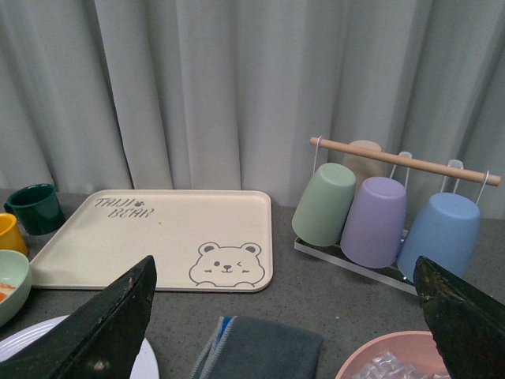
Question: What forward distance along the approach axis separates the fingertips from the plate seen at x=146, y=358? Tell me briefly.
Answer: Around 123 millimetres forward.

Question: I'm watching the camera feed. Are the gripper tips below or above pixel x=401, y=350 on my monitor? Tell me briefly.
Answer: The gripper tips appear above pixel x=401, y=350 in the image.

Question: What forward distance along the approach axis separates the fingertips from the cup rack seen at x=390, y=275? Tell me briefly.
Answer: Around 257 millimetres forward.

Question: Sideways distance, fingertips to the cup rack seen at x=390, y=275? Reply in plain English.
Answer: 190 millimetres right to line up with the cup rack seen at x=390, y=275.

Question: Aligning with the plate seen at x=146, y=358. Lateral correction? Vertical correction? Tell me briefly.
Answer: The move is 122 millimetres left and 249 millimetres down.

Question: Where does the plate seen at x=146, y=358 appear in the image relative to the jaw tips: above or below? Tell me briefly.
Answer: In the image, the plate seen at x=146, y=358 is below the jaw tips.

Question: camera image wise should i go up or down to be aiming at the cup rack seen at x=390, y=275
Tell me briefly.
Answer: The gripper should go down.

